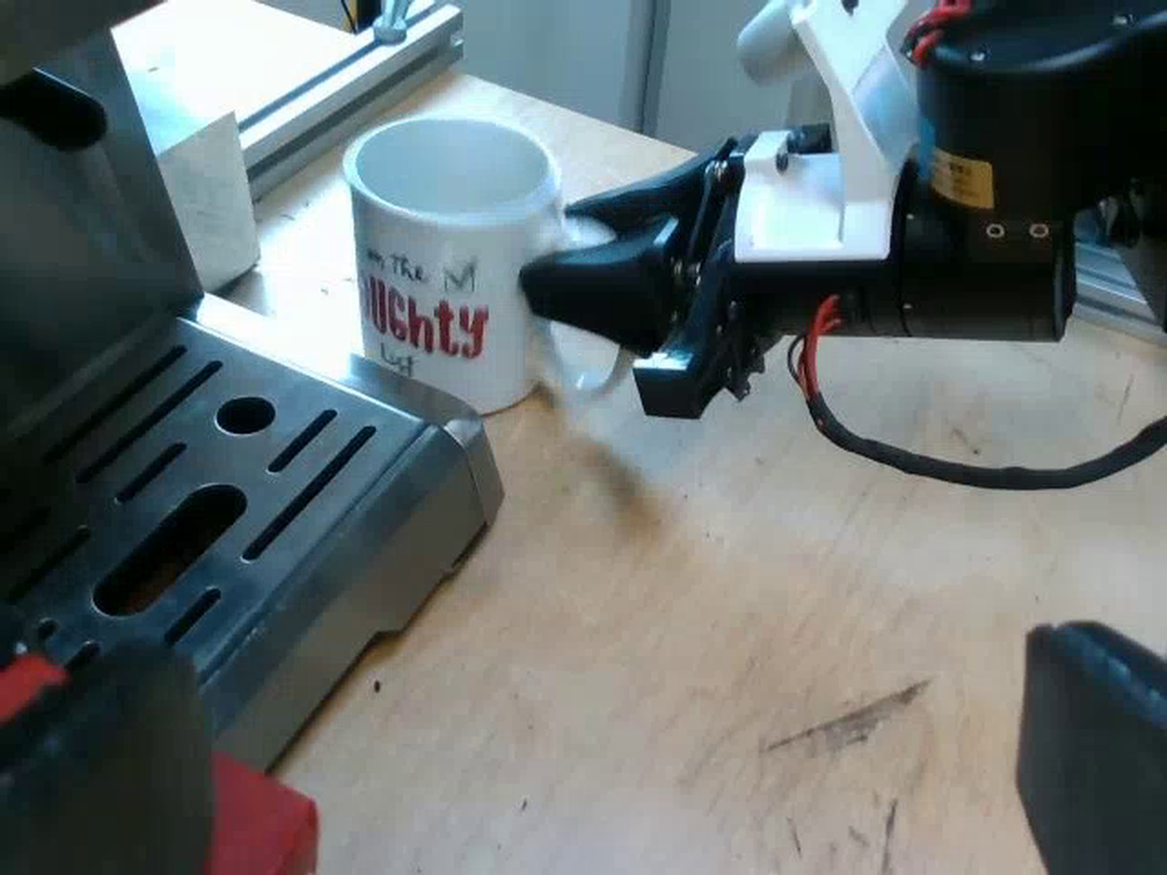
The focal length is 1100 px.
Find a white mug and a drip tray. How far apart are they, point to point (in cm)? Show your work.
White mug: pixel (456, 195), depth ≈ 47.0 cm
Drip tray: pixel (241, 509), depth ≈ 35.2 cm
Offset across the image ≈ 13.9 cm
Depth offset = 47.0 - 35.2 = 11.8 cm
Straight-line distance = √(offset across the image² + depth offset²) = √(13.9² + 11.8²) = 18.2 cm
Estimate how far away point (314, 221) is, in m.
0.556
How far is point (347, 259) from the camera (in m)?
0.536
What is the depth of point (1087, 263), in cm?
55.6
